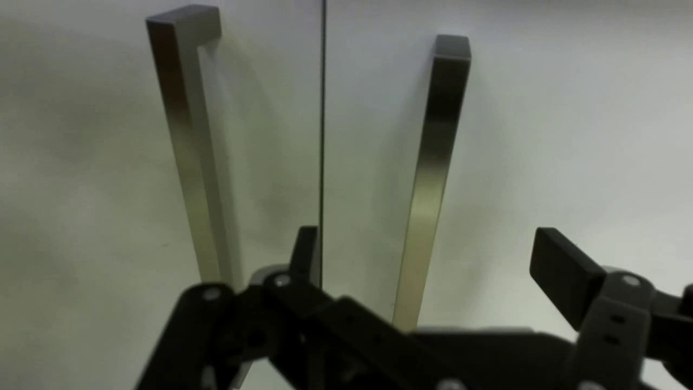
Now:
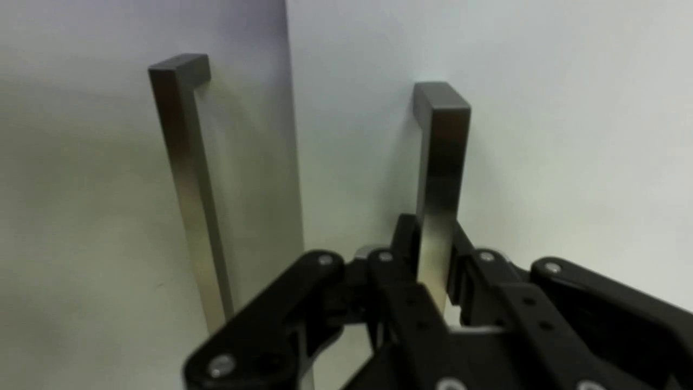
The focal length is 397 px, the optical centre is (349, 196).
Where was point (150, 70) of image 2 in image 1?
[148, 22]
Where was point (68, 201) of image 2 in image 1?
[76, 149]
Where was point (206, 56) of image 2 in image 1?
[216, 9]
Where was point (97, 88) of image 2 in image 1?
[103, 33]
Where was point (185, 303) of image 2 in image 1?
[189, 265]
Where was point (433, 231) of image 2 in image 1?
moved
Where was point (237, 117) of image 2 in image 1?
[248, 80]
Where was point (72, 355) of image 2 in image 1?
[82, 297]
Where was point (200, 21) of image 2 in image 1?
out of view
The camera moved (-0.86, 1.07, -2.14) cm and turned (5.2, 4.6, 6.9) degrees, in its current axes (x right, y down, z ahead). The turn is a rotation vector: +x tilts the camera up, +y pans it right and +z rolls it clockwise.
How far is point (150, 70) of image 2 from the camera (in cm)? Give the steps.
Match in image 1: (148, 22)
Lens distortion: small
Without the rotation = (148, 22) rotated by (-5.2, -4.6, -6.9) degrees = (96, 84)
Shift in x = 96 − 150 = -54 px
Pixels from centre = 96 − 349 = -253 px
Depth = (focal length × move right − pixels from centre × move ahead) ÷ shift = (397 × (-0.86) − (-253) × (-2.14)) ÷ (-54) = (-341.42 − 541.42) ÷ (-54) = -882.84 ÷ (-54) = 16.3 cm
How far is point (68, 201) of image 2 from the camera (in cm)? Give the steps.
Match in image 1: (76, 149)
Lens distortion: small
Without the rotation = (76, 149) rotated by (-5.2, -4.6, -6.9) degrees = (25, 220)
Shift in x = 25 − 68 = -43 px
Pixels from centre = 25 − 349 = -324 px
Depth = (focal length × move right − pixels from centre × move ahead) ÷ shift = (397 × (-0.86) − (-324) × (-2.14)) ÷ (-43) = (-341.42 − 693.36) ÷ (-43) = -1034.78 ÷ (-43) = 24.1 cm
